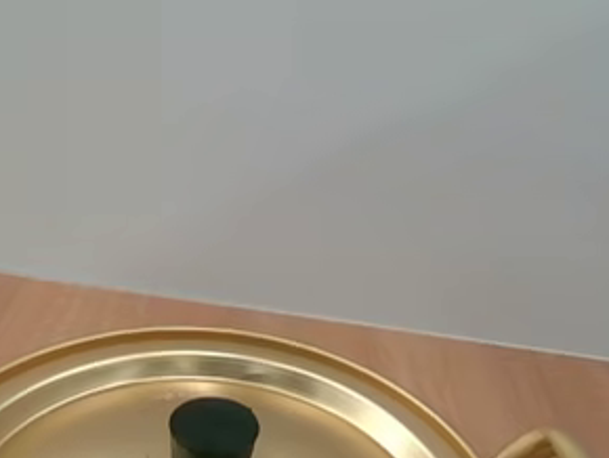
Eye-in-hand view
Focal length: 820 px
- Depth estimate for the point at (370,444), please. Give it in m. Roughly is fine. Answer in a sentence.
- Relative to the camera, the point at (370,444) sits at a depth of 0.26 m.
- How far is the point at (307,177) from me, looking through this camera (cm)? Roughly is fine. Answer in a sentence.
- The camera sees the point at (307,177) at a depth of 42 cm.
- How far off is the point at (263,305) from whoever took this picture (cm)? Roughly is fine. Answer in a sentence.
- Along the camera's viewing axis, the point at (263,305) is 45 cm out.
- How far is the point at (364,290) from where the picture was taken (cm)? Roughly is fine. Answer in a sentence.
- The point at (364,290) appears at a camera distance of 44 cm.
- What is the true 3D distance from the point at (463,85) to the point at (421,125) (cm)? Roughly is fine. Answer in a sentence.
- The point at (421,125) lies at a distance from the point at (463,85) of about 3 cm.
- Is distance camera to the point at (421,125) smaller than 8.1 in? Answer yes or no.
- no
